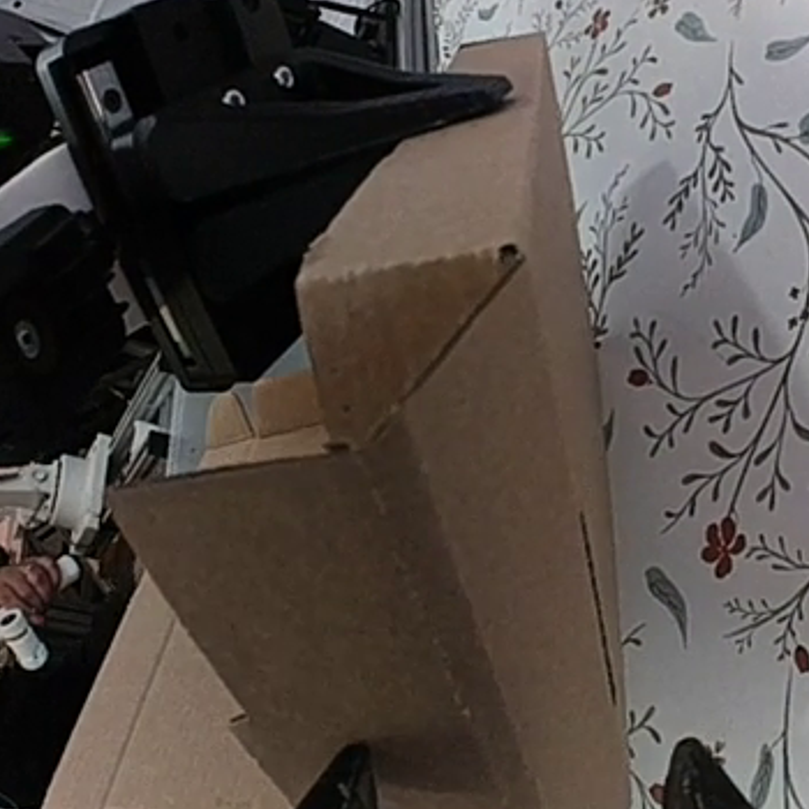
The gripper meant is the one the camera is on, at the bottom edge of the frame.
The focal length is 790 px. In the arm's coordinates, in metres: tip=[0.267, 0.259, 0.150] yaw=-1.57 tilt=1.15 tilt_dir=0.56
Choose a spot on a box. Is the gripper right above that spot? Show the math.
Box: at (391, 574)
Going straight down, the gripper lands at: (521, 778)
Gap right in the image ≈ 0.010 m, after correcting for the viewing angle (in raw pixels, the point is left of the landing spot)
Gap up in the image ≈ 0.023 m
Image right, in the arm's axes = (cos(yaw), sin(yaw)) = (cos(-1.57), sin(-1.57)) = (0.001, -1.000)
Image up, in the arm's axes = (-sin(yaw), cos(yaw)) = (1.000, 0.001)
Move = gap right · image right + gap up · image up = 0.010 · (0.001, -1.000) + 0.023 · (1.000, 0.001) = (0.023, -0.010) m
Goal = tip + move = (0.267, 0.259) + (0.023, -0.010) = (0.290, 0.249) m
Length of the move = √(0.023² + (-0.010)²) = 0.025 m
Lined up (within 0.02 m)? 0.025 ≥ 0.02, so no
